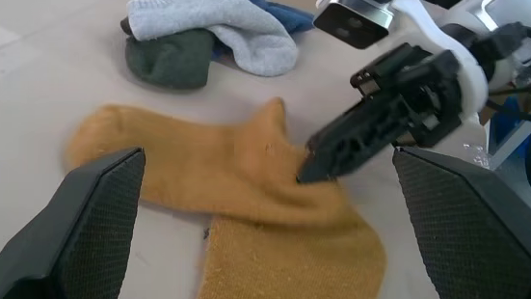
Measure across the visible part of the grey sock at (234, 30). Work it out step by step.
Actual size ≈ 15.3 cm
Opposite edges: (132, 0), (297, 49)
Size in the image = √((297 - 132)² + (49 - 0)²) = 172 px
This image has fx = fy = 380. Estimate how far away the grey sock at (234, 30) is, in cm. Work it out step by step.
Distance from the camera = focal length · actual size / size in the image = 380 · 15.3 / 172 = 33.8 cm
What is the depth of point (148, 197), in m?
0.213
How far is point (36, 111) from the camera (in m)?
0.250
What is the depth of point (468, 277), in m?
0.072
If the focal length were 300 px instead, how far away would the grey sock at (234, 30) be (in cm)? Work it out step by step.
Distance from the camera = focal length · actual size / size in the image = 300 · 15.3 / 172 = 26.7 cm
